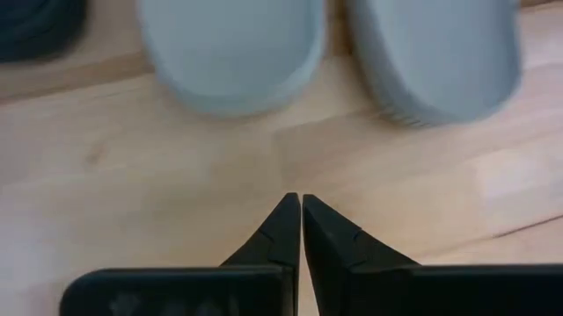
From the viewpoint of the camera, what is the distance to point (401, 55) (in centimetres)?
13.6

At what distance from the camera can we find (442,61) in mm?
138

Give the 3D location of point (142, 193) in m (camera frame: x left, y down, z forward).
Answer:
(0.069, 0.018, 0.142)

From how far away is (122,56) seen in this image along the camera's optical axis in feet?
0.46

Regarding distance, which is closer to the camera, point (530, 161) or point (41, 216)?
point (41, 216)

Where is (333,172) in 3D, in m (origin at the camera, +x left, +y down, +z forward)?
(-0.029, 0.008, 0.155)

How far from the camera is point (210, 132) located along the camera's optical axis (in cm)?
14.6

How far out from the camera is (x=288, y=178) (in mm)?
152

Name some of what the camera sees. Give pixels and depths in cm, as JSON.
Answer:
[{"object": "pale grey slides", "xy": [230, 53], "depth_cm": 12.4}]

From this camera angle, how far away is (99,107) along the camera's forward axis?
0.14m

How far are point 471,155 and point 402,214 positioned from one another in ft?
0.18

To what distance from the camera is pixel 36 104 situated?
0.14 metres

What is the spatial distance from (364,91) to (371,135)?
0.03m

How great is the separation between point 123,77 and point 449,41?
16.1 centimetres

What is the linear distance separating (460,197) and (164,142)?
166mm

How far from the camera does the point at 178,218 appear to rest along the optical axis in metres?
0.14

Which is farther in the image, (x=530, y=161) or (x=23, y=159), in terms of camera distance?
(x=530, y=161)
